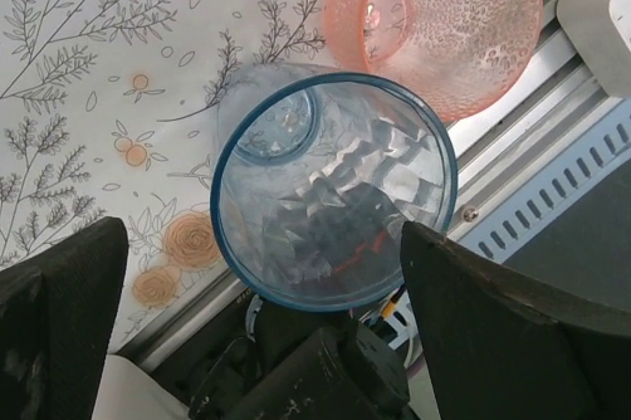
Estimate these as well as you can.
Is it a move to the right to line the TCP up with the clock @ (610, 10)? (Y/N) Y
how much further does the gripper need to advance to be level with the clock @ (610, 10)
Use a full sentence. In the pointing direction, the distance still to close between the jaws and the clock @ (610, 10) is 153 mm.
